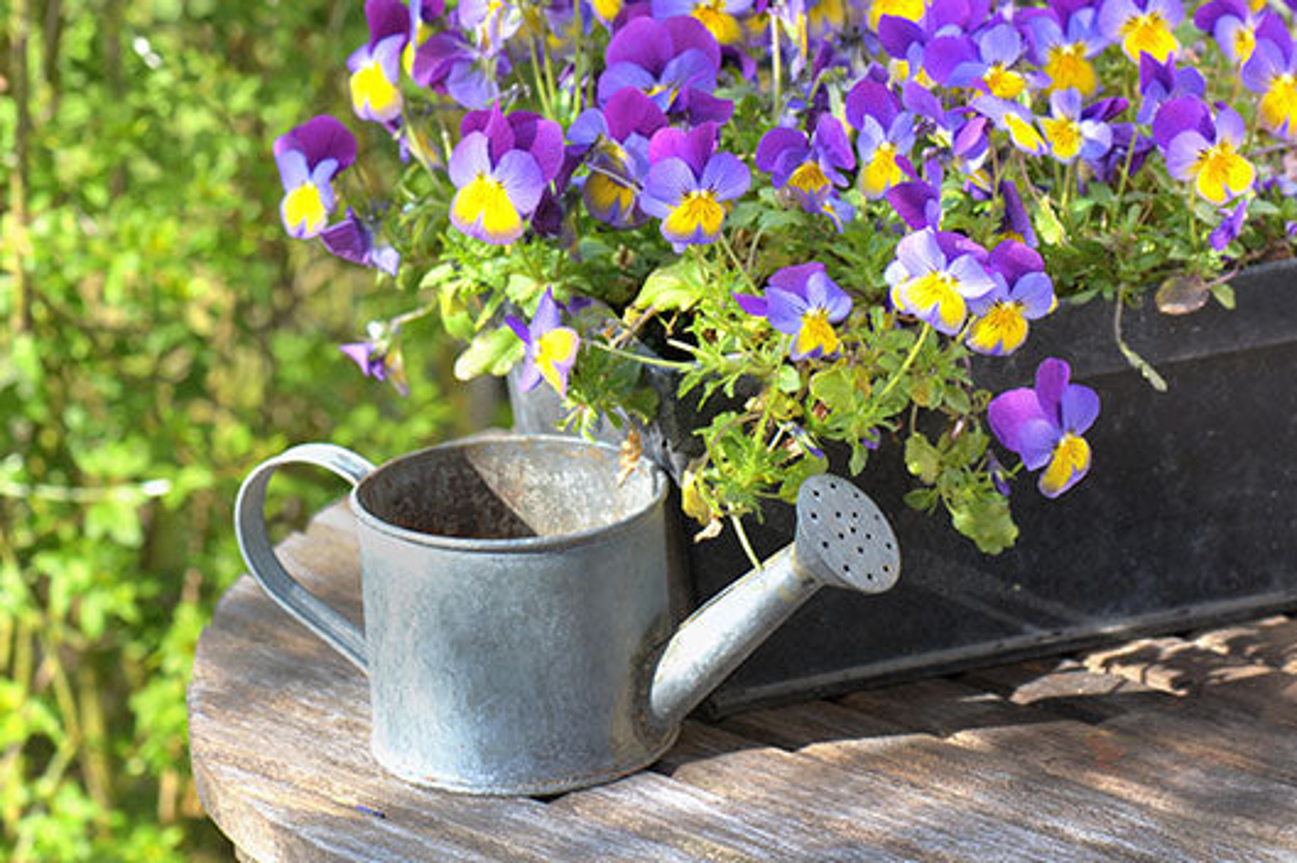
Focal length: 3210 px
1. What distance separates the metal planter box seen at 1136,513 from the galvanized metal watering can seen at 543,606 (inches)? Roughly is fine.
9 in
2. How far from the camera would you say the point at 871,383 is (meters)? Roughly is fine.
1.01 m
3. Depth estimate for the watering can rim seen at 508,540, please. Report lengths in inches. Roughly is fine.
39 in
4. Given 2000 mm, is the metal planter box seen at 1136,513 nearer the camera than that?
yes
